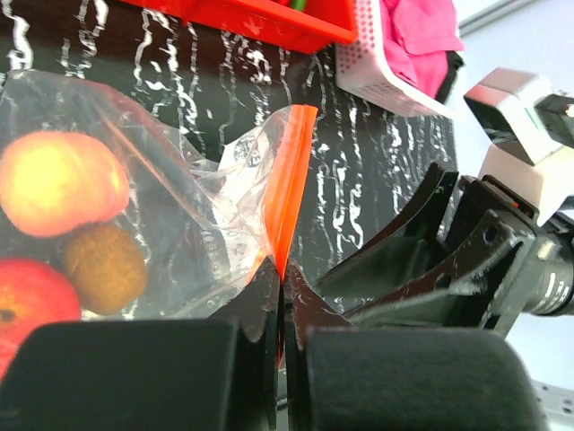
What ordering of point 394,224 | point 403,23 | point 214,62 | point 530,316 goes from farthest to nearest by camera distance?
point 530,316 → point 403,23 → point 214,62 → point 394,224

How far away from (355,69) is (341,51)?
0.05m

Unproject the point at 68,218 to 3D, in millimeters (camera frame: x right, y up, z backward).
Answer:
(-171, 0, -270)

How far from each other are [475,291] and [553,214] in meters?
0.07

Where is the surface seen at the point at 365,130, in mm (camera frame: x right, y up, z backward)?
(128, 146, -580)

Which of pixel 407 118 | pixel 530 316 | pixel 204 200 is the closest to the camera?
pixel 204 200

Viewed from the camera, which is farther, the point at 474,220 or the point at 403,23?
the point at 403,23

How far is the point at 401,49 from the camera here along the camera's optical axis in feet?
1.65

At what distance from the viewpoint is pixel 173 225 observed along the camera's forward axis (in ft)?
1.10

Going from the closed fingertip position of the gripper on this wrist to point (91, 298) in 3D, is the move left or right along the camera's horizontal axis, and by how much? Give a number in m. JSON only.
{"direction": "left", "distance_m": 0.149}

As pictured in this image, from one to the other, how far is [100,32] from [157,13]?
0.07 m

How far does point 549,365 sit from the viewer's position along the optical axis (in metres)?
0.72

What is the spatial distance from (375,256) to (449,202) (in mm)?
58

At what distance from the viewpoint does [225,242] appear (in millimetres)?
355

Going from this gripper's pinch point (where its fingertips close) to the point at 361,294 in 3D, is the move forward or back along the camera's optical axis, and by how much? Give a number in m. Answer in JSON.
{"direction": "forward", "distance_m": 0.097}

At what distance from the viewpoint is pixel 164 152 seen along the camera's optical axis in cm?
34.1

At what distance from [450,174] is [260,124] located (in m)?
0.27

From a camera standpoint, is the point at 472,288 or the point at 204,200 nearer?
the point at 472,288

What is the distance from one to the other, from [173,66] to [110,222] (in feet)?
0.58

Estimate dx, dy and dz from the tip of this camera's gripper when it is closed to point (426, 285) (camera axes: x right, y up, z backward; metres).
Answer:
(0.075, -0.016, -0.035)

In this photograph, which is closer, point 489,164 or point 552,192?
point 552,192

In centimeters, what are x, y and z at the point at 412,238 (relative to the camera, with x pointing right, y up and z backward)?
(8.1, -1.3, -22.8)

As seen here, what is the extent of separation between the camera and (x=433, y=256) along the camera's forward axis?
235mm

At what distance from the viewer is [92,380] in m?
0.03

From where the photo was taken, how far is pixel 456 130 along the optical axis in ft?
2.74

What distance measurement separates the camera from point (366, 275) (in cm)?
23.9

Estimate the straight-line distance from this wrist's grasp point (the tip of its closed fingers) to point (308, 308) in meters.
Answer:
0.06
